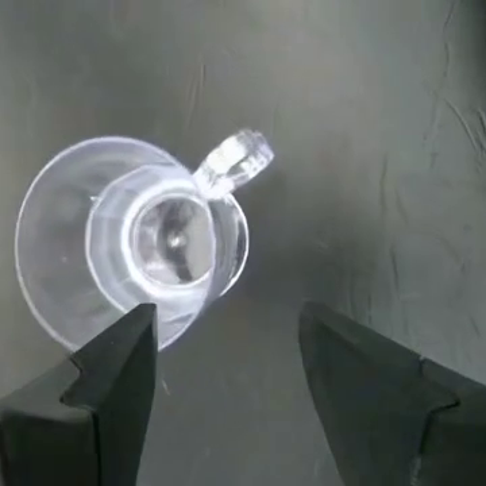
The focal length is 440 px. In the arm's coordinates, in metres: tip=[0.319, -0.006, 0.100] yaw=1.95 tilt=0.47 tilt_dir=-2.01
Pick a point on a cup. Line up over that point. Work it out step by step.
Cup: pixel (134, 242)
Going straight down, the gripper lands at: (280, 279)
Gap right in the picture ~ -0.067 m
Gap up in the picture ~ 0.017 m
Picture right, in the arm's axes = (cos(yaw), sin(yaw)) = (cos(1.95), sin(1.95)) = (-0.370, 0.929)
Picture up, in the arm's axes = (-sin(yaw), cos(yaw)) = (-0.929, -0.370)
Move = gap right * picture right + gap up * picture up = -0.067 * (-0.370, 0.929) + 0.017 * (-0.929, -0.370) = (0.009, -0.069) m
New position = tip + move = (0.319, -0.006) + (0.009, -0.069) = (0.328, -0.075) m
Length of the move = sqrt(0.009**2 + (-0.069)**2) = 0.070 m
Lined up before the move (within 0.02 m)? 0.070 >= 0.02, so no
